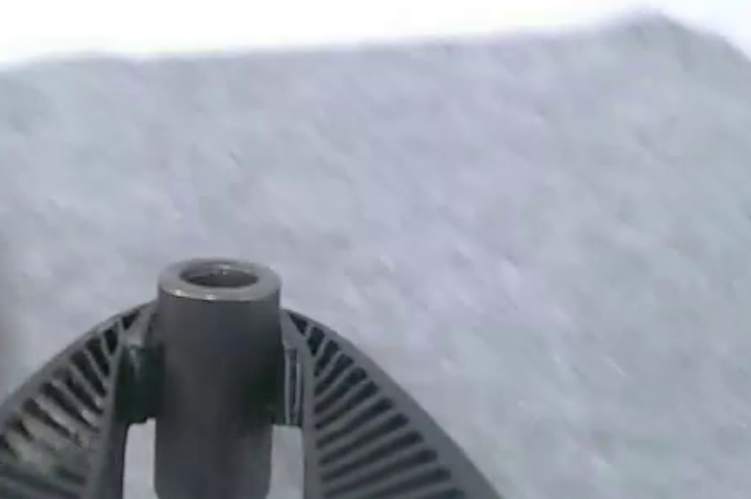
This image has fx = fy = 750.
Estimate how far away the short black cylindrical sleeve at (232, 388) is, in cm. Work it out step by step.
True size ~ 1.8 cm
Endpoints: (158, 388), (284, 388)
Size in the image = 284 - 158 = 126 px
Distance from the camera = focal length * true size / size in the image = 750 * 1.8 / 126 = 10.7 cm
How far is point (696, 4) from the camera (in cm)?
49.0
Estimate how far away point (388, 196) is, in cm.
33.1
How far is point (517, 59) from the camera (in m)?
0.436
